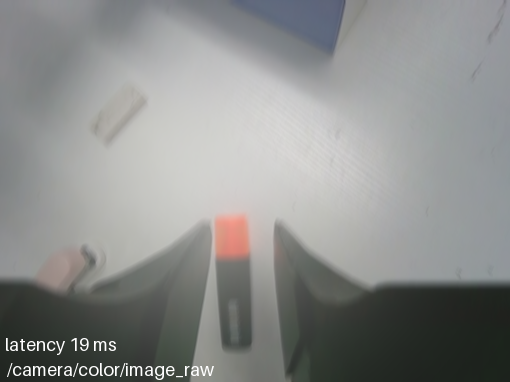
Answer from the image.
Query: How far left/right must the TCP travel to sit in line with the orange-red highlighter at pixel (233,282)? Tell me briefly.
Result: 0.4 inches left, approximately.
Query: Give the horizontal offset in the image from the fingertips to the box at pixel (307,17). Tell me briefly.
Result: About 1.7 inches right, I think.
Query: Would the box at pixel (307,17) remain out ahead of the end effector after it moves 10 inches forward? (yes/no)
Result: no
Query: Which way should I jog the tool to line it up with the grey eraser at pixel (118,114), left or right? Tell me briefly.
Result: Left, I think.
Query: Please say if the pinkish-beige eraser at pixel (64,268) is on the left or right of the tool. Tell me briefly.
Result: Should be left.
